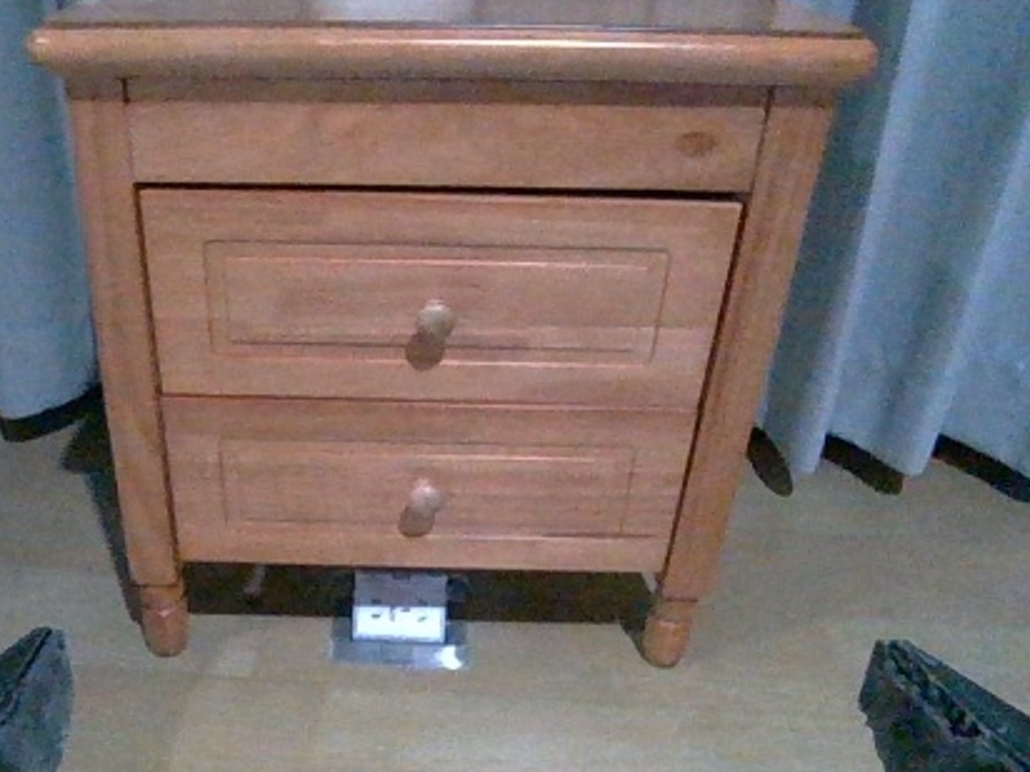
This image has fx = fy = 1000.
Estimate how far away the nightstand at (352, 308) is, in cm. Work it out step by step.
Real size ≈ 41.7 cm
Edges: (95, 303), (778, 317)
Size in pixels = √((778 − 95)² + (317 − 303)²) = 683 px
Distance = focal length × real size ÷ size in pixels = 1000 × 41.7 ÷ 683 = 61.1 cm
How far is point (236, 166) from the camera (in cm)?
56.2
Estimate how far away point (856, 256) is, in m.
0.856
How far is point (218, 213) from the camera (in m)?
0.582
